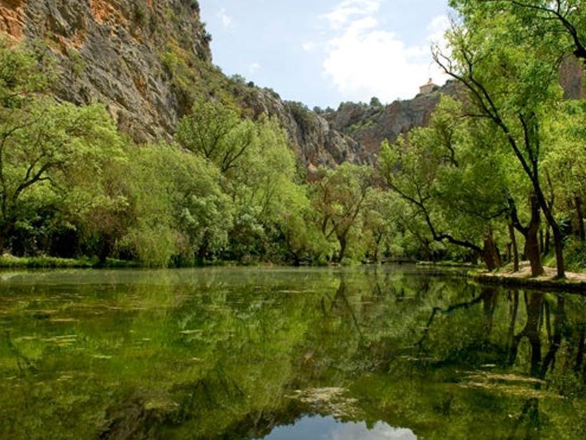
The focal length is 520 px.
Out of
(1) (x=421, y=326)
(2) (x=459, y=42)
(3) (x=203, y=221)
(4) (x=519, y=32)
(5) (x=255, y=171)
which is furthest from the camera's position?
(5) (x=255, y=171)

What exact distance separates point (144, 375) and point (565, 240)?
2927cm

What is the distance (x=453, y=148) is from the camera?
95.7ft

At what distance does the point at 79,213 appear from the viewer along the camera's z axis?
29849mm

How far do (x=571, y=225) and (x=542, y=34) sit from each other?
22275 mm

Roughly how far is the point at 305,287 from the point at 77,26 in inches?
1548

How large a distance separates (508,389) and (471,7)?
13240mm

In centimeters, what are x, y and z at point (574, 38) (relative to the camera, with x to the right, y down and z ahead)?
(669, -431, 1216)

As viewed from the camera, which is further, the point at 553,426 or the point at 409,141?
the point at 409,141

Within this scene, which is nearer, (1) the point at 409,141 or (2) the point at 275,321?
(2) the point at 275,321

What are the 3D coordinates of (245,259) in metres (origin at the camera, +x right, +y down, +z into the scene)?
(-4.47, 3.66, 48.61)

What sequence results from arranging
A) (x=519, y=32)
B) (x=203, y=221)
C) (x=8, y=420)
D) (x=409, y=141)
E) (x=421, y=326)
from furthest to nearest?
(x=203, y=221)
(x=409, y=141)
(x=519, y=32)
(x=421, y=326)
(x=8, y=420)

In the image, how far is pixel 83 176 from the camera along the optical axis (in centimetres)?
3096

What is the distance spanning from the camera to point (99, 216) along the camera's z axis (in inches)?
1292

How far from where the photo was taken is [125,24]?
5690 centimetres

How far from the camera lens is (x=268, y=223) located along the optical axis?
50.6 m

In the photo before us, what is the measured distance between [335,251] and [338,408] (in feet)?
174

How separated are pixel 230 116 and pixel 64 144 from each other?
23866mm

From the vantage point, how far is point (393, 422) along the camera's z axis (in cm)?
438

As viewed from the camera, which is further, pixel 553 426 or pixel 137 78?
pixel 137 78

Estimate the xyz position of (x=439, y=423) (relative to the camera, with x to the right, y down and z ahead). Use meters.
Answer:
(1.22, 1.69, 4.28)

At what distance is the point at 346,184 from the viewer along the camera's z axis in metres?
57.1

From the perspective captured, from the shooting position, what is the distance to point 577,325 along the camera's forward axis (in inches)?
400
